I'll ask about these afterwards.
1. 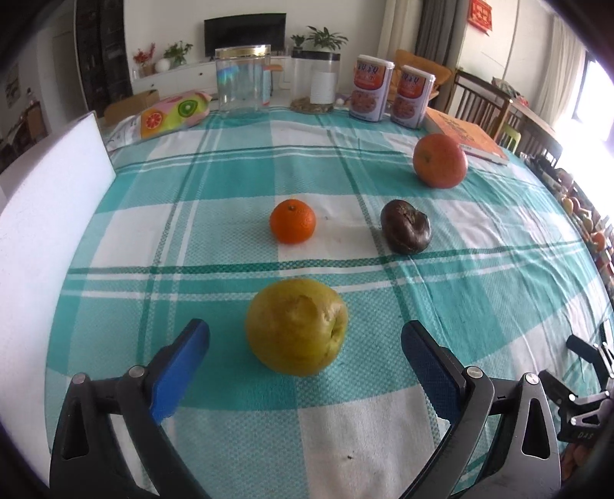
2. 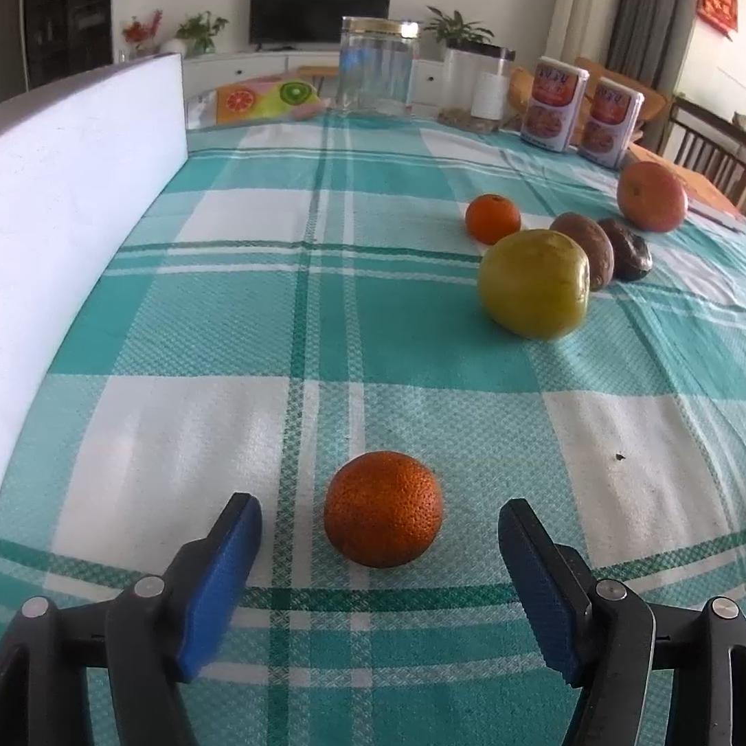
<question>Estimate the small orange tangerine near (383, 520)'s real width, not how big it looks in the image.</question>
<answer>3.2 cm</answer>
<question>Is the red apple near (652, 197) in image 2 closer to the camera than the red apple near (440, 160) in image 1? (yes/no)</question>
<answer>no</answer>
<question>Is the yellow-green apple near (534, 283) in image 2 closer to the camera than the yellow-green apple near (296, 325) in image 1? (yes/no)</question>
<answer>no</answer>
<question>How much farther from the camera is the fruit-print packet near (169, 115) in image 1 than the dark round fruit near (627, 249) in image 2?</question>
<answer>5.8 cm</answer>
